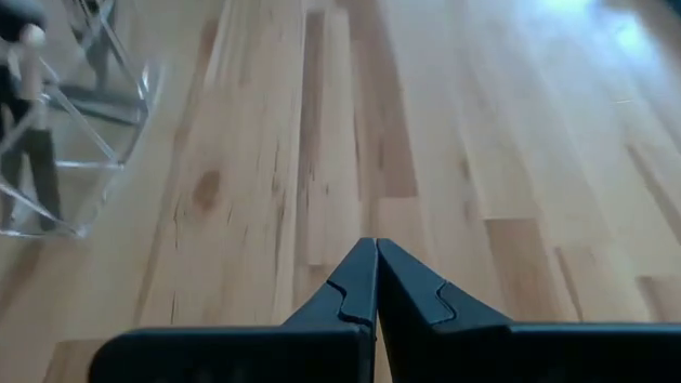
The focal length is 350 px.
[INFO] the spot at pixel [575, 236] vs the spot at pixel [421, 57] farther: the spot at pixel [421, 57]
[INFO] lens-to-spot at pixel [362, 208] distance: 0.25 m
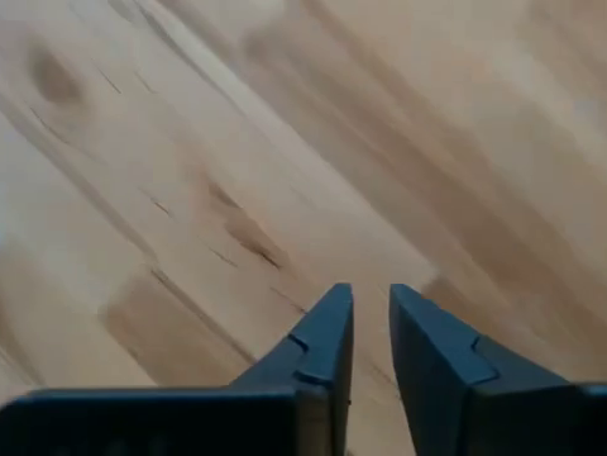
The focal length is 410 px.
[INFO] lens-to-spot at pixel [194, 307] distance: 0.20 m
